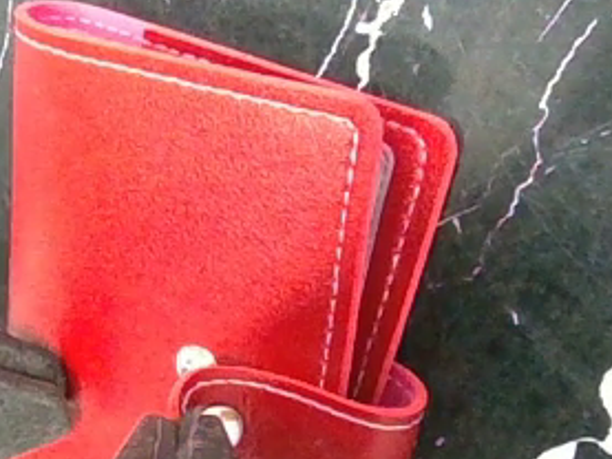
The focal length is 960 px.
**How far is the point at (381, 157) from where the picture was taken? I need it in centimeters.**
13.5 centimeters.

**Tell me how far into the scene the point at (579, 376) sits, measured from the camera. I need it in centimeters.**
14.6 centimeters.

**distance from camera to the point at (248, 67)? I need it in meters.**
0.158 meters.

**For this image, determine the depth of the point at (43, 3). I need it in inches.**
6.4 inches.

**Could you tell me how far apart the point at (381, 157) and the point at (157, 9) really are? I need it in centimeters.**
5.4 centimeters.

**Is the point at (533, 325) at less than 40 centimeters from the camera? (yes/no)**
Yes.

